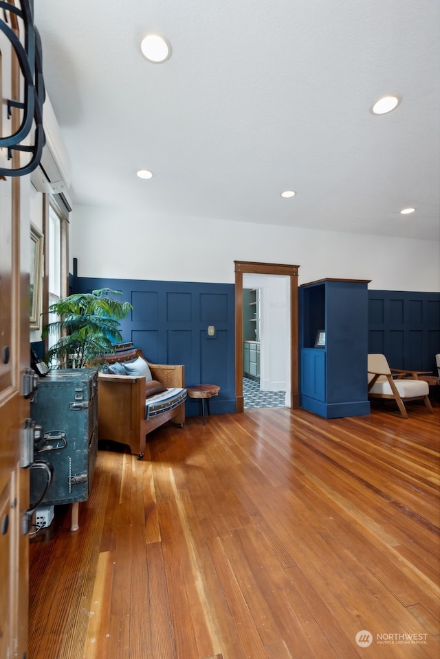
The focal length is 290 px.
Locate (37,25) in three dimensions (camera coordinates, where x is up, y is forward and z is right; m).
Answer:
(1.52, 1.43, -0.91)

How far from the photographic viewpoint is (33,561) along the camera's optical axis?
4.67ft

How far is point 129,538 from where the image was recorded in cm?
160

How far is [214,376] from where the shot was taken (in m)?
4.06

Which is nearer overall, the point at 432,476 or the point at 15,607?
the point at 15,607

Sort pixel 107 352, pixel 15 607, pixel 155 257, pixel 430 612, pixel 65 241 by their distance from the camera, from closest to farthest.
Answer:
pixel 15 607 → pixel 430 612 → pixel 107 352 → pixel 65 241 → pixel 155 257

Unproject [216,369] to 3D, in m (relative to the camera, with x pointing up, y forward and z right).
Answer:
(-0.57, 4.07, -0.05)

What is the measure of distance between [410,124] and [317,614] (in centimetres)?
302

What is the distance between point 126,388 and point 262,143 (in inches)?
92.9

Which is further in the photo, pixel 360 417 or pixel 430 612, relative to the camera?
pixel 360 417

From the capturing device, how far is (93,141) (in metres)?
2.35

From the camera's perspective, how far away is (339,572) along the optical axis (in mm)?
1373

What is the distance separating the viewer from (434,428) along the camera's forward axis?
350 centimetres

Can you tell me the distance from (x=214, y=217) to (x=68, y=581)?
153 inches

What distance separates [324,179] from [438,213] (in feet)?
6.83

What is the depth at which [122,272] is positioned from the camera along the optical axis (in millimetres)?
3770

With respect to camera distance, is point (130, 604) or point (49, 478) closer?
point (49, 478)

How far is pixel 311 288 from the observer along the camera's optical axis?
4469 mm

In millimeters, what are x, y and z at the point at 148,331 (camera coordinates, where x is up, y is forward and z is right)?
(-32, 3832, -953)

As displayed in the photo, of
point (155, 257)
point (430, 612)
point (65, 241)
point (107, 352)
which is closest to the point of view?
point (430, 612)

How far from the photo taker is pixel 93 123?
2.13 m

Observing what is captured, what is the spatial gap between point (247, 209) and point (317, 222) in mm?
1161

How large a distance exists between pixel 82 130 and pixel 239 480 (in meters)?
2.97
